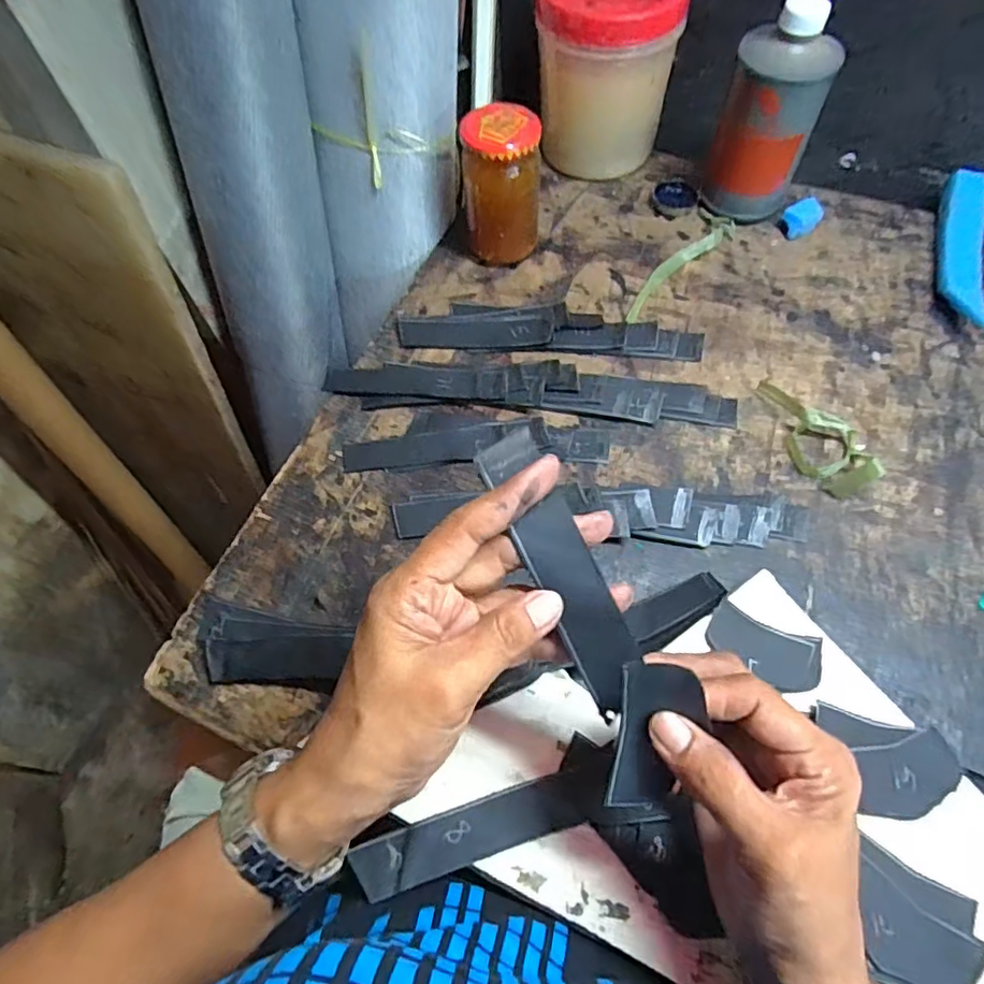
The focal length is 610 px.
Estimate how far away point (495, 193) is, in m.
0.473
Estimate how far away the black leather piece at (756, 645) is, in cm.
34.7
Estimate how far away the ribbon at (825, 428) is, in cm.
42.8
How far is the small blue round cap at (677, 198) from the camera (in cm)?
56.3
